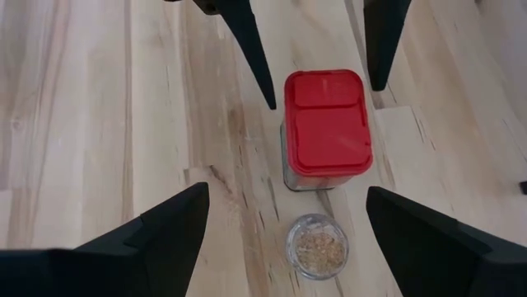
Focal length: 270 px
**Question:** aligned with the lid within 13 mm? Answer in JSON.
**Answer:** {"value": false}

